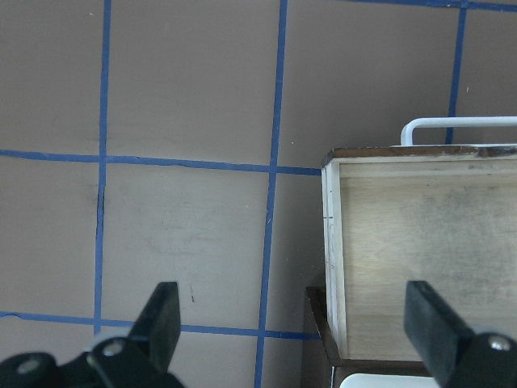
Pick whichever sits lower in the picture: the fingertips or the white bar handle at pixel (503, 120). the fingertips
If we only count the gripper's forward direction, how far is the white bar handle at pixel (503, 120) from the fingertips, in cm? 25.7
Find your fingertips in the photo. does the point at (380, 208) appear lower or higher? higher
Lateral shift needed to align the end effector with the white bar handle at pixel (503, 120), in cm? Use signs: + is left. -23.2
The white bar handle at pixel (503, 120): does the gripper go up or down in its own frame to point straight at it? up
